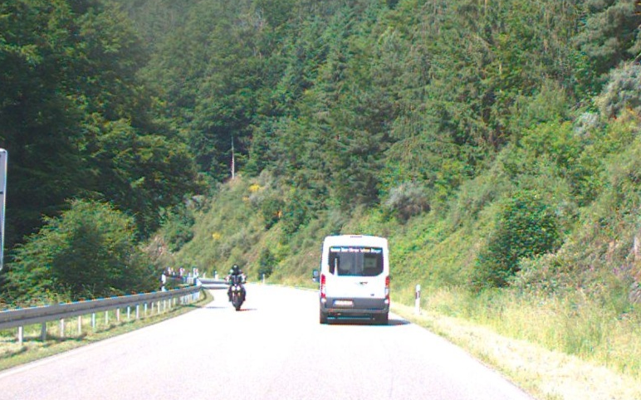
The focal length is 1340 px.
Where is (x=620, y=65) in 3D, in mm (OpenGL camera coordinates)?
(16135, 6919, -71758)

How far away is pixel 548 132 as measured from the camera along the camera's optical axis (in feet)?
227

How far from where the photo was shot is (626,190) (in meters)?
46.3

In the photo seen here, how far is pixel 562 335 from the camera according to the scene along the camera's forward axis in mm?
27831

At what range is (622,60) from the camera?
235 feet

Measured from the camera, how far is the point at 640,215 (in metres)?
37.9

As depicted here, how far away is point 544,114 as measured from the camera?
75040 mm

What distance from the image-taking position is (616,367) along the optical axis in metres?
21.3

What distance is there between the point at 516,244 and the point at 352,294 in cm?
1570

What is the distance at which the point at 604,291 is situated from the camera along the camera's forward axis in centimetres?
3597

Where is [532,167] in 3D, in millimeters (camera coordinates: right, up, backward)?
(10449, 1557, -65730)

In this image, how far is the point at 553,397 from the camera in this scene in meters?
16.4

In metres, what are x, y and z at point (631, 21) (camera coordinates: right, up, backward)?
(18.55, 10.16, -79.52)
